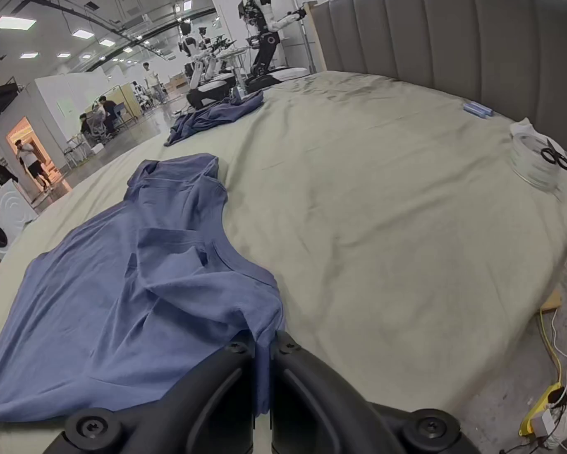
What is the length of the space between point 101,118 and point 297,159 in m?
7.162

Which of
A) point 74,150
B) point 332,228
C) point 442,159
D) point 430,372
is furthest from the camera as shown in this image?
point 74,150

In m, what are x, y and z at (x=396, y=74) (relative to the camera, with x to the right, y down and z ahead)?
(0.399, -0.523, 0.649)

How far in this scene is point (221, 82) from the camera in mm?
3433

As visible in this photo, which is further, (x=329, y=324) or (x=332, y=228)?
(x=332, y=228)

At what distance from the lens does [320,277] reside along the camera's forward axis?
0.688ft

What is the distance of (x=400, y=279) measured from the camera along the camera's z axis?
0.613 ft

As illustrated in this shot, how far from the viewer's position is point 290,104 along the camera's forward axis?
0.646 metres

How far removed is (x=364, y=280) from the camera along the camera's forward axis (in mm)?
196

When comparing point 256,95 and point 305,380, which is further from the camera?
point 256,95

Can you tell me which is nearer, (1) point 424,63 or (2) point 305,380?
(2) point 305,380

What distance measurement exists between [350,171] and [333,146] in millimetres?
87

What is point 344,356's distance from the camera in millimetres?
153

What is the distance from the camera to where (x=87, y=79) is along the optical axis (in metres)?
4.418

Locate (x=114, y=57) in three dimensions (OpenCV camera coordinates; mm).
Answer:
(-4947, -5271, 4641)

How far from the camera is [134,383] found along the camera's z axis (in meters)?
0.131

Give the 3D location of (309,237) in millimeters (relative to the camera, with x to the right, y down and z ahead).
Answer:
(28, 11, 249)

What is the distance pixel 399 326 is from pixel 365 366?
4.1 centimetres

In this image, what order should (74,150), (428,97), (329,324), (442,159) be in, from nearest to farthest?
(329,324) < (442,159) < (428,97) < (74,150)

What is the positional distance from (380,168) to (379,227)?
117 mm

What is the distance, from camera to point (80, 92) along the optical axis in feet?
14.395

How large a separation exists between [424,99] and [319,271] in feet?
1.863

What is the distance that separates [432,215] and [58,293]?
53.8 centimetres
